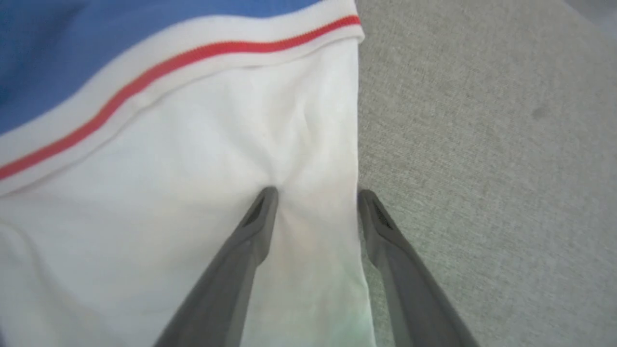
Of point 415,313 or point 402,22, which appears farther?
point 402,22

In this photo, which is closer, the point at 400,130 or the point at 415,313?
the point at 415,313

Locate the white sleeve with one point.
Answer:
(192, 145)

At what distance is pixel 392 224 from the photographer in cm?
8.7

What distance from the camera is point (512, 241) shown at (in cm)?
10.9

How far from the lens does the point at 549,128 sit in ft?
0.39

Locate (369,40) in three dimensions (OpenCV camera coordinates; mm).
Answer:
(26, -56, 102)

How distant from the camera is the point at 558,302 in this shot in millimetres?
114

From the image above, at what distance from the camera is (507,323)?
0.352 feet

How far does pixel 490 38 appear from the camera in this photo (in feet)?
0.38

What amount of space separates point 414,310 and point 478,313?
0.231 ft

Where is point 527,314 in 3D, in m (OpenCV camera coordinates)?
(0.105, 0.069, 0.110)

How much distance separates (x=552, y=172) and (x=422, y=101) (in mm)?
80

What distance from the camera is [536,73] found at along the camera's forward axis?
120 millimetres

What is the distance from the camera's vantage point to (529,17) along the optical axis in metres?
0.12

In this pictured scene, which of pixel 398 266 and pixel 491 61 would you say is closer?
pixel 398 266

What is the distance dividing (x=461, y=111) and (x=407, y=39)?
4.1 centimetres

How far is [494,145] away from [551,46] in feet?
0.25
